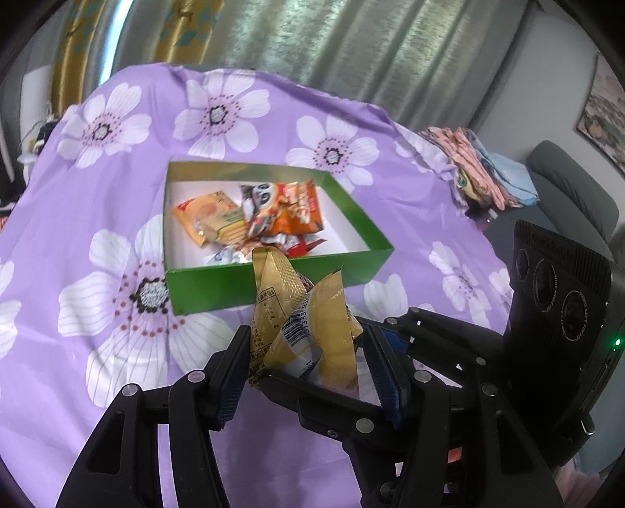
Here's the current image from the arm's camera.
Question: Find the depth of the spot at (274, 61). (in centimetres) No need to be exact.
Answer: Depth: 69 centimetres.

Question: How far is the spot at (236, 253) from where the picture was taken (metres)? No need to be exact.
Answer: The spot at (236, 253) sits about 0.23 metres away.

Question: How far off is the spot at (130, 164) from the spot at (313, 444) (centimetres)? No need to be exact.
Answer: Close to 51 centimetres.

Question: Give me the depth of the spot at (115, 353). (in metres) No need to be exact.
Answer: 0.16 metres, roughly.

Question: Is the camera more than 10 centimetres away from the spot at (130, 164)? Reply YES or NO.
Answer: YES

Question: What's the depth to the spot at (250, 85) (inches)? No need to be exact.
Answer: I'd estimate 17 inches.

